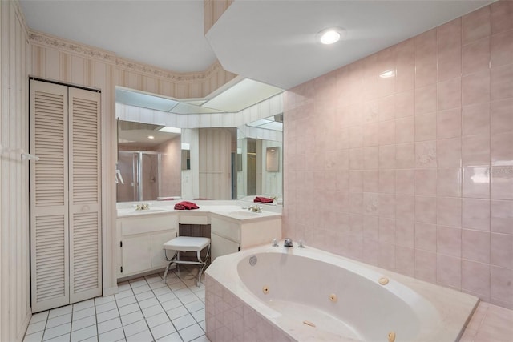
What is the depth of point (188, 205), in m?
2.927
